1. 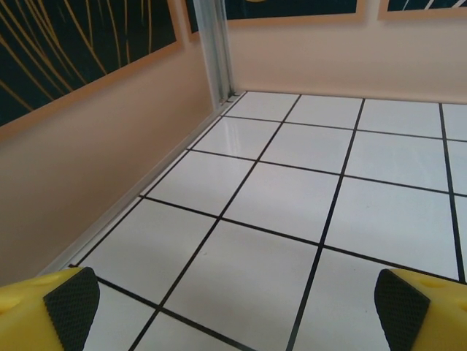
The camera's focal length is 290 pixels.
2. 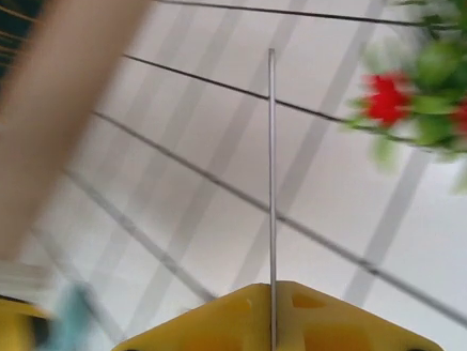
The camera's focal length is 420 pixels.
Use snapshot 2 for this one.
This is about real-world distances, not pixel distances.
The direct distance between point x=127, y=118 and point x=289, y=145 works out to 0.293 metres.
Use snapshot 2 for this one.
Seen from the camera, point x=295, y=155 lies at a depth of 0.387 metres.
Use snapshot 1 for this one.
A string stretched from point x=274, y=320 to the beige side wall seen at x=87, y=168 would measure 0.269 metres.
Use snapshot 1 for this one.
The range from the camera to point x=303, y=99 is 0.471 metres.
